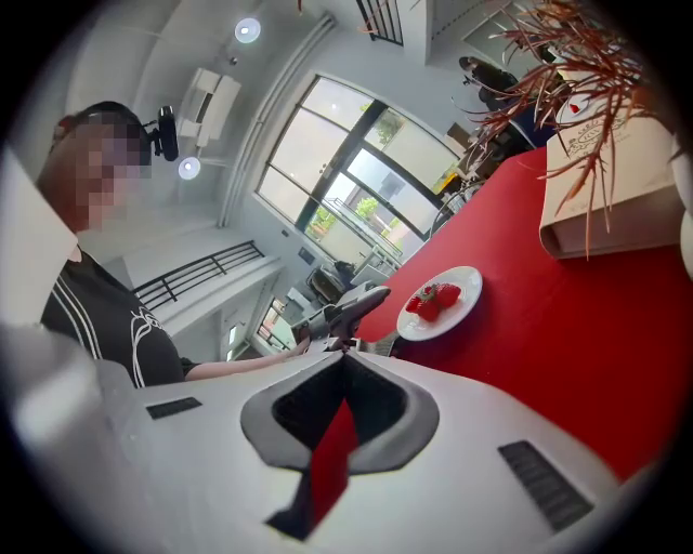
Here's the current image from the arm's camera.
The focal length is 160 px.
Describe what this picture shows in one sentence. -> A wide, tilted view shows a red table with strawberries on a white plate, a thick book-like object and a reddish plant, with a person in a black top standing to the left in a bright room with large windows.
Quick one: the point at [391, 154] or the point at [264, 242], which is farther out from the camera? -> point at [264, 242]
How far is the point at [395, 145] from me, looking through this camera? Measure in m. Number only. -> 2.84
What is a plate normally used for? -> It is normally used for holding or serving food.
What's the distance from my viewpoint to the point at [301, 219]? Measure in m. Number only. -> 4.14
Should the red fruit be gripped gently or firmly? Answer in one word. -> Gently
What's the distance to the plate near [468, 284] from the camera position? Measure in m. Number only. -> 0.23
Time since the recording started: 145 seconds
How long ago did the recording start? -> The recording started 145 seconds ago.
